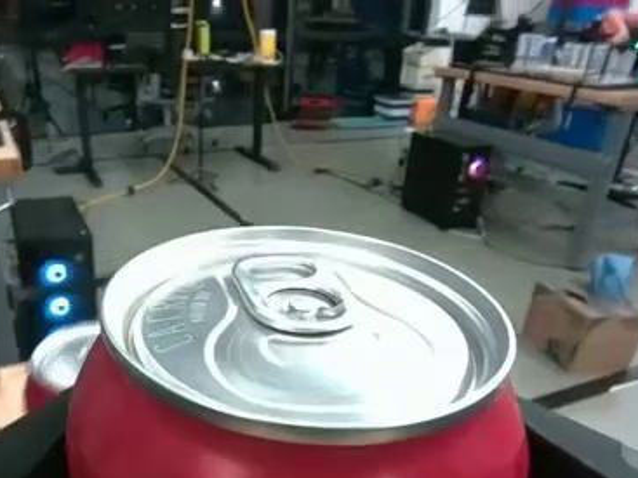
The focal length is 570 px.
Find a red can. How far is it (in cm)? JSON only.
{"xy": [299, 461], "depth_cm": 6.2}
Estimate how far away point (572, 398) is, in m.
1.81
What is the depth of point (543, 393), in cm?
183.9
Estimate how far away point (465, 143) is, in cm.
283.1
